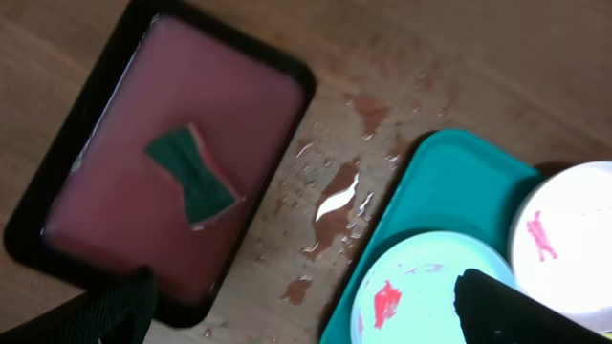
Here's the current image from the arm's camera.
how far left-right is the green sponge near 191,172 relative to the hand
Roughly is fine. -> 11 cm to the left
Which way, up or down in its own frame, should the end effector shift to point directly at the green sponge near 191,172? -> down
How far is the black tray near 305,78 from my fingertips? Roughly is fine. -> 25 cm
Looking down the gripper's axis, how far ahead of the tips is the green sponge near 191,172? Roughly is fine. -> 19 cm
